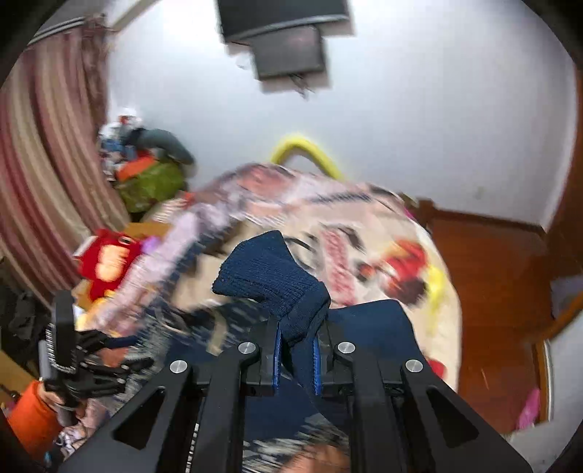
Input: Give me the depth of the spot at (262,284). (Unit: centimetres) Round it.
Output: 13 centimetres
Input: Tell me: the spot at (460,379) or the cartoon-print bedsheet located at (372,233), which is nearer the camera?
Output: the cartoon-print bedsheet located at (372,233)
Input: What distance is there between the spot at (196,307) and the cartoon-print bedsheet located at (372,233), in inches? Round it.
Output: 16 inches
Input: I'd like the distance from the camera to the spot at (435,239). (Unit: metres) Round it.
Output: 1.26 metres
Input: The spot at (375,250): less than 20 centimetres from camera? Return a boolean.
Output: false
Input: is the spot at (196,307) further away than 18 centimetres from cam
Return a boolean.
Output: true
